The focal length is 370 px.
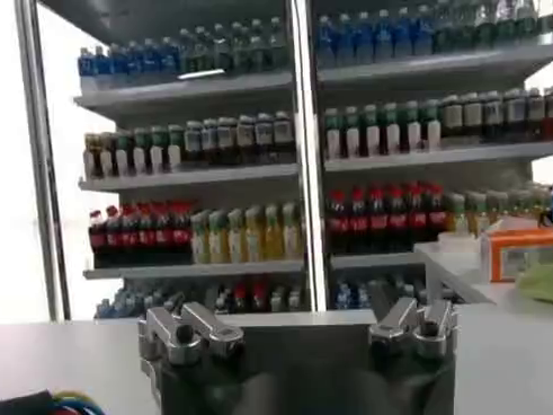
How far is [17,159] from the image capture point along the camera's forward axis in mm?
2233

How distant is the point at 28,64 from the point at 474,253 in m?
2.442

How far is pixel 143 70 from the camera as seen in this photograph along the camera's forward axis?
1.512 m

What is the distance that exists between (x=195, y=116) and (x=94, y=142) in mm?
448

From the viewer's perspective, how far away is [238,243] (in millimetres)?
1421

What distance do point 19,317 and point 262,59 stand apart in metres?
2.136

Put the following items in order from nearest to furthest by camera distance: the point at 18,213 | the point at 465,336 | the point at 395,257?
the point at 465,336, the point at 395,257, the point at 18,213

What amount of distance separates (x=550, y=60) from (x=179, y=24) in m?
1.445

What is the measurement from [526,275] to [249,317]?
488 millimetres

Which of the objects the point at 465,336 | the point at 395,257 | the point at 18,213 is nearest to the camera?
the point at 465,336

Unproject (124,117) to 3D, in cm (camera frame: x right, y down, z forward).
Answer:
(-71.6, -42.1, 178.1)

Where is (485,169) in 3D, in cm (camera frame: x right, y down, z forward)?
(92.5, -16.5, 161.6)

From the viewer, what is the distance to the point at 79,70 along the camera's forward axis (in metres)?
1.546

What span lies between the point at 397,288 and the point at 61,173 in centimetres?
195.7

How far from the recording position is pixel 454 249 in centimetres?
103.9

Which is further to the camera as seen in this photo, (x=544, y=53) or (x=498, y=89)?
(x=498, y=89)

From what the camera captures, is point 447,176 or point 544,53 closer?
point 544,53

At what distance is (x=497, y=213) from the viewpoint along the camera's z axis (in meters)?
1.303

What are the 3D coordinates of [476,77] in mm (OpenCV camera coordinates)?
(788, -509, 1443)

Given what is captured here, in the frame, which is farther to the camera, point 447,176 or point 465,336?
point 447,176

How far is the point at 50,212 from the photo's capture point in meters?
2.205

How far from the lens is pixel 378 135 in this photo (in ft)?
4.495

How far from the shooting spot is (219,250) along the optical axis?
1430mm
